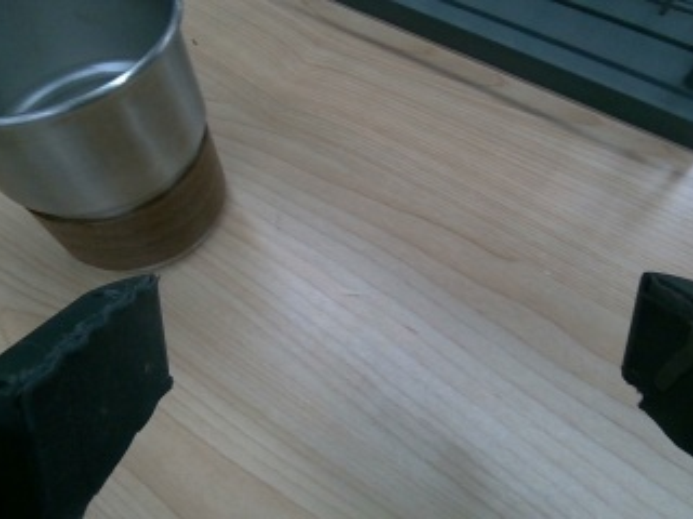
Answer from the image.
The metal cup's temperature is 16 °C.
Question: Estimate the distance between the camera and the point at [105, 100]. Measure in cm. Use a full sentence.
Answer: By my estimate, the point at [105, 100] is 11 centimeters from the camera.

Question: Length of the straight line joining the point at [516, 321] and the cup at pixel [68, 120] (cm)? Use a full sentence.
Answer: The real-world distance between the point at [516, 321] and the cup at pixel [68, 120] is approximately 15 centimeters.

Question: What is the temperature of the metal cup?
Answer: The metal cup is at 16 °C.

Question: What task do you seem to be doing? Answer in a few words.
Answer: Possibly reaching for a cup.

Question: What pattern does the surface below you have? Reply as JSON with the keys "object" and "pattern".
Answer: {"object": "tabletop", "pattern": "wood grain"}

Question: From the camera's point of view, is the cup at pixel [68, 120] more than 20 centimeters away?
Answer: no

Question: Is the point at [137, 98] nearer the camera than the point at [574, 267], or is it the reverse? Use a full sentence.
Answer: Between the point at [137, 98] and the point at [574, 267], the lens is nearest to the point at [137, 98].

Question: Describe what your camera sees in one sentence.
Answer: A shiny metal cup with a brown band around its base stands on a light wooden surface, with my dark gripper fingers at the left and right edges and a dark grooved object at the top right.

